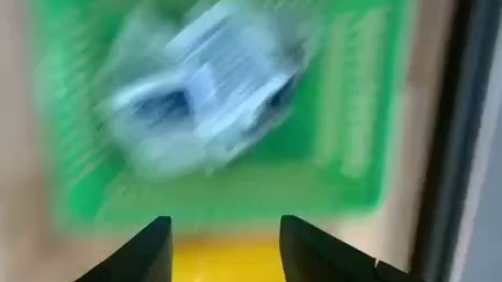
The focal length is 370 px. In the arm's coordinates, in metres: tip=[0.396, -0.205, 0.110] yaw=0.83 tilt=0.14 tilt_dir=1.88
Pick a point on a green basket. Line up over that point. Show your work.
Green basket: at (309, 174)
Going straight down, the gripper lands at: (205, 168)
Offset right in the image ~ 0.059 m
Offset up in the image ~ -0.004 m
Image right, in the arm's axes = (cos(yaw), sin(yaw)) = (cos(0.83), sin(0.83)) = (0.675, 0.738)
Image up, in the arm's axes = (-sin(yaw), cos(yaw)) = (-0.738, 0.675)
Move = offset right * image right + offset up * image up = 0.059 * (0.675, 0.738) + (-0.004) * (-0.738, 0.675) = (0.043, 0.041) m
Goal = tip + move = (0.396, -0.205) + (0.043, 0.041) = (0.439, -0.164) m
Length of the move = sqrt(0.043**2 + 0.041**2) = 0.059 m
Lined up already (within 0.02 m)? 0.059 >= 0.02, so no
